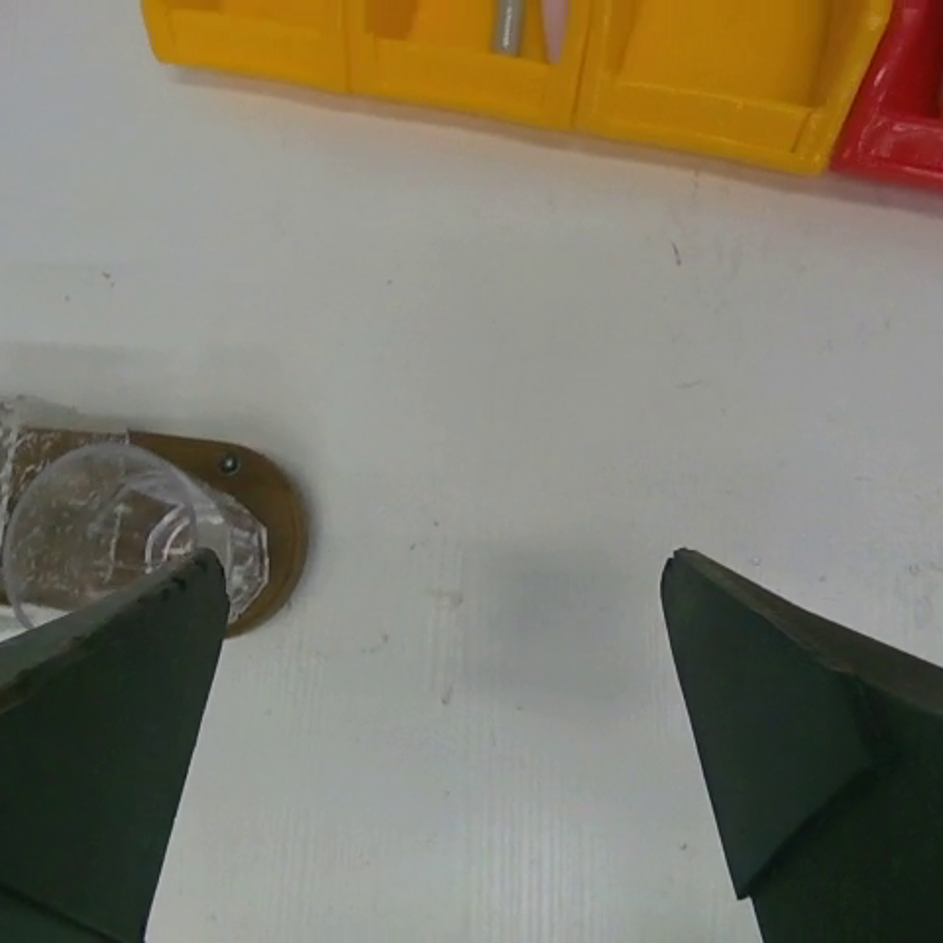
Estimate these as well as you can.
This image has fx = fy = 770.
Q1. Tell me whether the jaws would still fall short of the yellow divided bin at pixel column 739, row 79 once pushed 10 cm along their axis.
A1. yes

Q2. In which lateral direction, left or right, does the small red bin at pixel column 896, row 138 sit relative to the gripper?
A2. right

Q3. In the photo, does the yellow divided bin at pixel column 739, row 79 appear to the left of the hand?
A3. no

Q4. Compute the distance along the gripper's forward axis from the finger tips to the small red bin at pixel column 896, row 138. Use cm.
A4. around 24.6 cm

